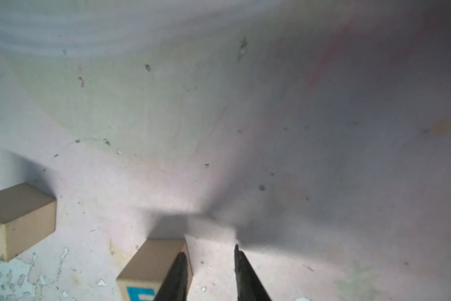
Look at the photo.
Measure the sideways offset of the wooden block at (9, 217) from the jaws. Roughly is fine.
12 centimeters left
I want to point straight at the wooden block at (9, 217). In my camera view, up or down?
Up
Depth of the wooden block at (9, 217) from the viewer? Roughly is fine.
10 centimeters
